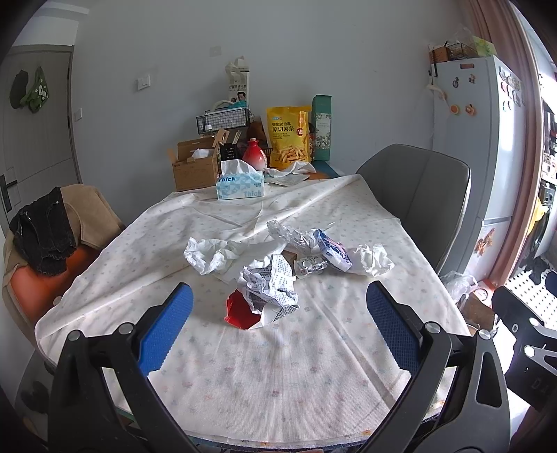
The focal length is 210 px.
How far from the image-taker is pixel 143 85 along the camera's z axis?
0.930 metres

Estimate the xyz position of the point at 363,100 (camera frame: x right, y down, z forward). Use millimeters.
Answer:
(490, -700, 1007)

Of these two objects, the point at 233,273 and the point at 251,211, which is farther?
the point at 251,211

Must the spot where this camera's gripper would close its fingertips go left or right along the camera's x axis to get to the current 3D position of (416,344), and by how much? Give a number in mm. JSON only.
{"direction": "right", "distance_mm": 50}

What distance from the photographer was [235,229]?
45.6cm

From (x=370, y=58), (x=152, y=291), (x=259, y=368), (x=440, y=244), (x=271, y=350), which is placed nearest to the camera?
(x=259, y=368)

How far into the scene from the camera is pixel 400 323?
0.070 meters

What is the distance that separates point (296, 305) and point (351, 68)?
49.31 inches

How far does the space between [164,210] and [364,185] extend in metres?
0.654

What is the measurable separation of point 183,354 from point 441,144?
1503 mm

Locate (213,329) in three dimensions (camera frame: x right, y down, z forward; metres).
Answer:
(-0.081, 0.131, 0.235)

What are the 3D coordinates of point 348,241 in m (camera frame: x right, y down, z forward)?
(0.135, 0.034, 0.396)

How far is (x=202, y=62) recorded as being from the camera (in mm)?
909

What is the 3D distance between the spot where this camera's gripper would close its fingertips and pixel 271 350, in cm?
13.2

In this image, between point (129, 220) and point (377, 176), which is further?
point (129, 220)

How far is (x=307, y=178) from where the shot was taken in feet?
2.607

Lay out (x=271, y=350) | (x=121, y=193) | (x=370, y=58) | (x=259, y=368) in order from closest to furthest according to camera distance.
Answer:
(x=259, y=368) < (x=271, y=350) < (x=370, y=58) < (x=121, y=193)

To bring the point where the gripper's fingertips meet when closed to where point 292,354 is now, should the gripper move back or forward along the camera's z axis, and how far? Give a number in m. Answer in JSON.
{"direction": "forward", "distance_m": 0.072}

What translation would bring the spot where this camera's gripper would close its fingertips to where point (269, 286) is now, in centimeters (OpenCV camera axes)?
(-1.0, 3.5, 10.2)

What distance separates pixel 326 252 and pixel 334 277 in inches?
1.80

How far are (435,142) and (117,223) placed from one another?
5.552 feet

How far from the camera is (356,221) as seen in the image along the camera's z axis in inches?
18.37

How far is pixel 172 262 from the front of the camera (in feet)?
1.151

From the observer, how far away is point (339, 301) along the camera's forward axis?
26.8cm

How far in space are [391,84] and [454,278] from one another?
1.160 metres

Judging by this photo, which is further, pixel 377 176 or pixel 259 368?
pixel 377 176

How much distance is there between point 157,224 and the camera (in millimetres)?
506
